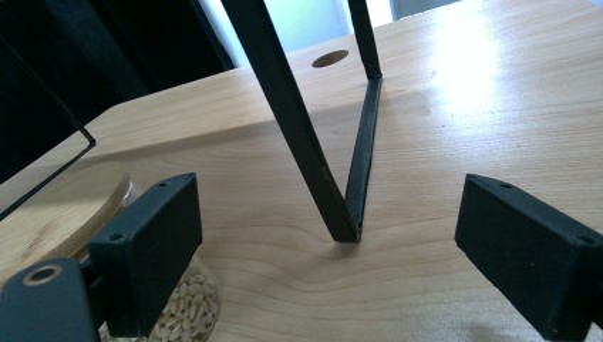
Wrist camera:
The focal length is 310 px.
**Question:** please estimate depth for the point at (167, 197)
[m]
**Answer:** 0.080 meters.

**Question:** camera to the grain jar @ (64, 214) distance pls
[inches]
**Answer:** 4.5 inches or so.

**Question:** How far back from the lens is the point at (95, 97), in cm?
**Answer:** The point at (95, 97) sits about 141.5 centimeters away.

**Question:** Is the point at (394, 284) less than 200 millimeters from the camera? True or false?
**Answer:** True

